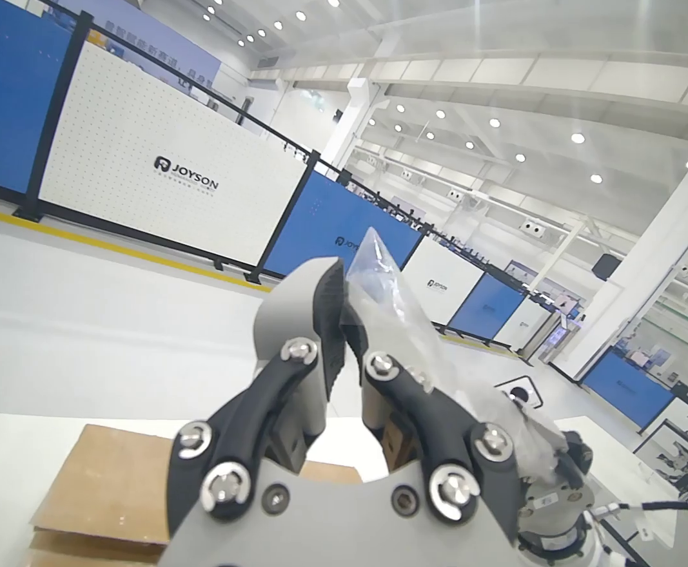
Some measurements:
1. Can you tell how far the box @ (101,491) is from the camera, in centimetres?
22.2
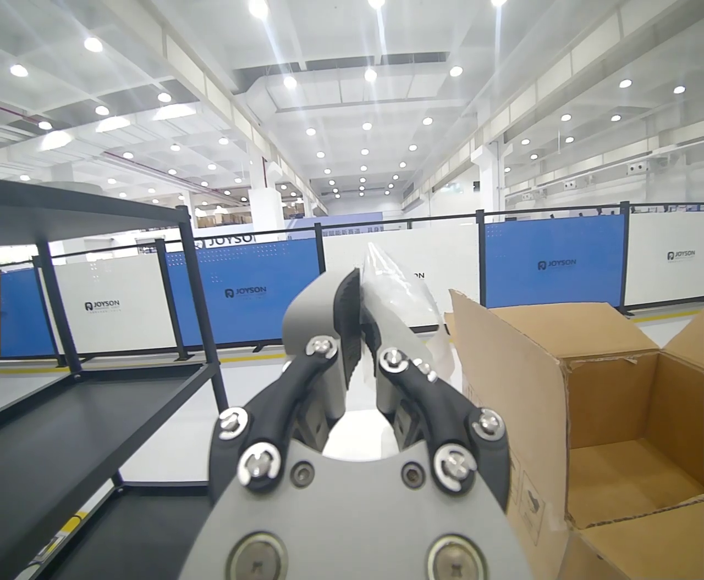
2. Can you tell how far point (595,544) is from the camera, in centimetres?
13.0
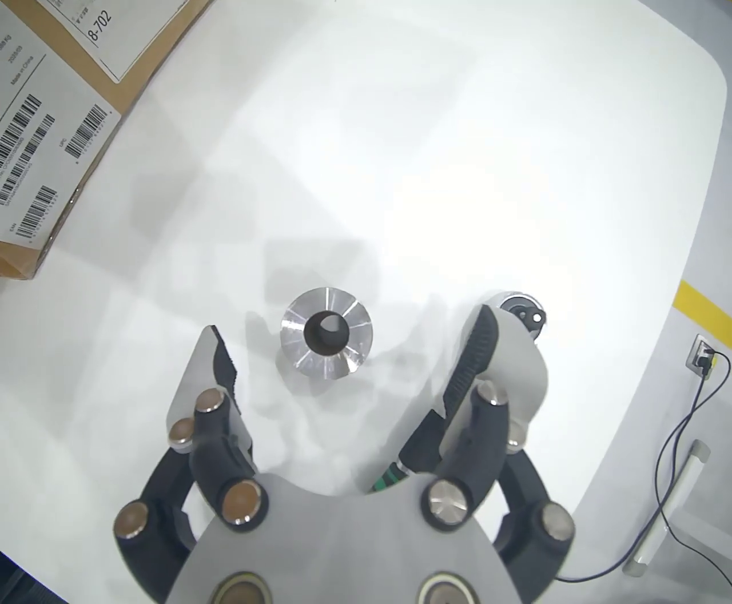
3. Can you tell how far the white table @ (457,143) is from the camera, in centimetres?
16.9
